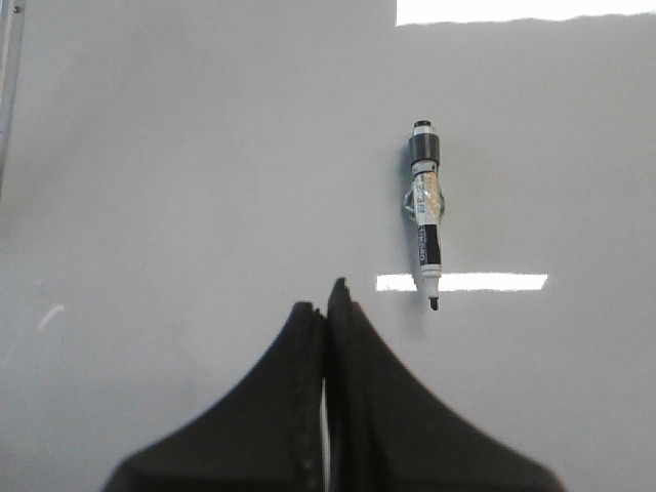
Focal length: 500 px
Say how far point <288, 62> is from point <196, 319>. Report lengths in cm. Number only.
21.3
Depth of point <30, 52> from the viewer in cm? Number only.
41.1
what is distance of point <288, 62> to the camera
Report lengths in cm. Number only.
40.6
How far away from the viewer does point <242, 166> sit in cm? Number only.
39.0
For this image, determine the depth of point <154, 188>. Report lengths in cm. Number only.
38.8
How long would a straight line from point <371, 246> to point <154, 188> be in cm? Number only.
17.3
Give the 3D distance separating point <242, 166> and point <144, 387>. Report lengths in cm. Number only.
17.6
